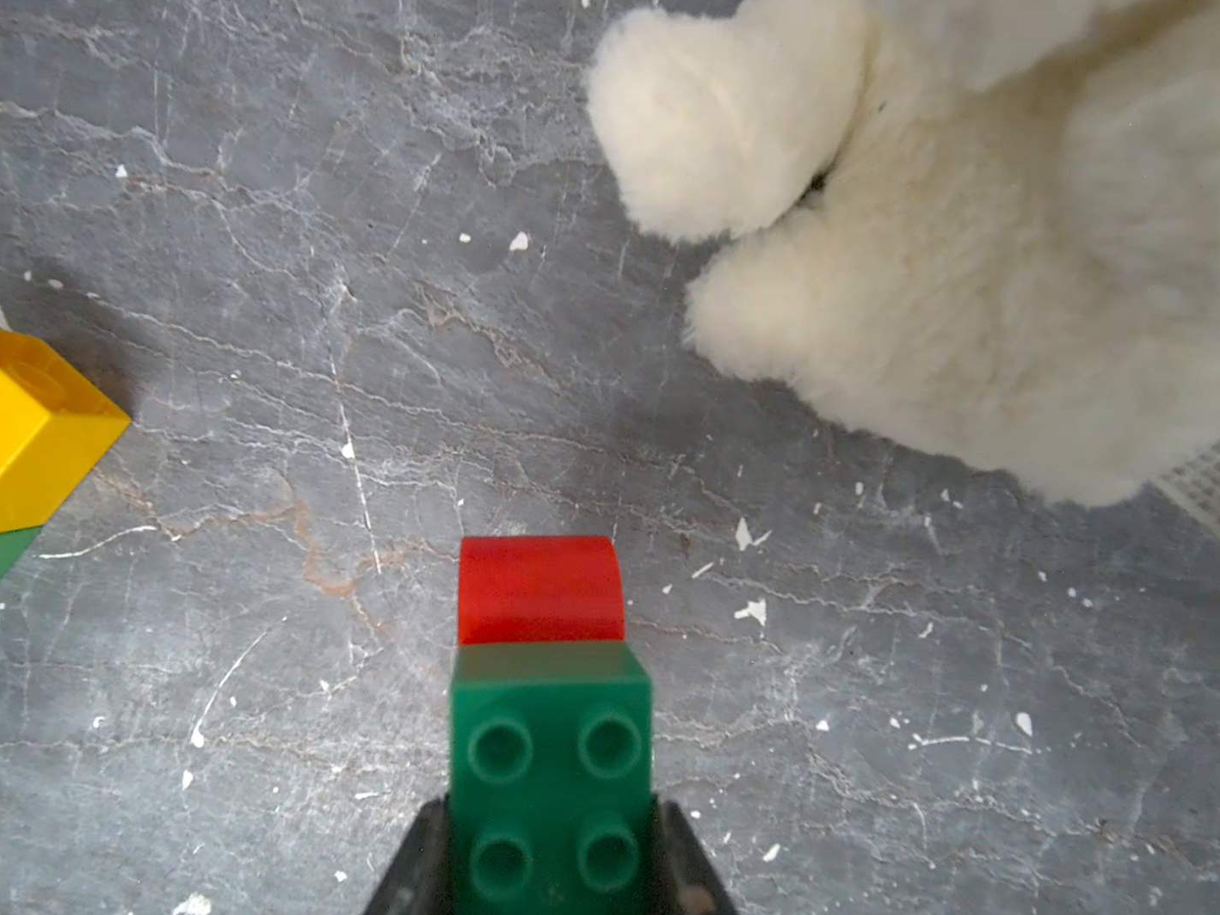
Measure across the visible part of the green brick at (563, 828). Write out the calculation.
Actual size ≈ 3.0 cm
Opposite edges: (452, 828), (649, 828)
Size in the image = 649 - 452 = 197 px
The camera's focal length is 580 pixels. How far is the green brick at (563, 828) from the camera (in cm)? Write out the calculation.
Depth = focal length · actual size / size in the image = 580 · 3.0 / 197 = 8.8 cm
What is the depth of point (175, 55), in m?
0.16
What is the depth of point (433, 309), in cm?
17.1
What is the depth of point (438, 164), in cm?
16.8
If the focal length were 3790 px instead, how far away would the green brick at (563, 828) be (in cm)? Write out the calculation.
Depth = focal length · actual size / size in the image = 3790 · 3.0 / 197 = 57.7 cm
